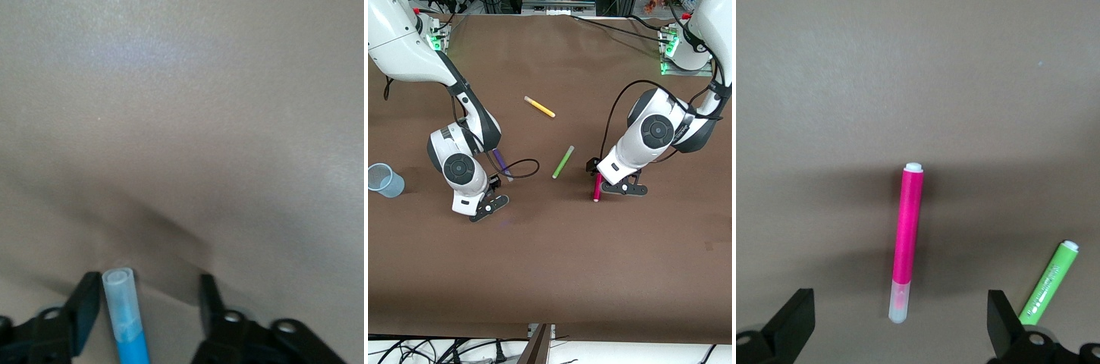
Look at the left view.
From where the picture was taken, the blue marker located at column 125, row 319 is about 148 mm away.
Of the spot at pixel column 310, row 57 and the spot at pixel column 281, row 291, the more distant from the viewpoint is the spot at pixel column 281, row 291.
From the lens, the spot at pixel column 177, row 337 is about 162 mm away.
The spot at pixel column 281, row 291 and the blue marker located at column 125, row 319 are 83 mm apart.
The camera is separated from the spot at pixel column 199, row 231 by 146 mm.
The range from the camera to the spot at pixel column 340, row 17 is 124 mm.
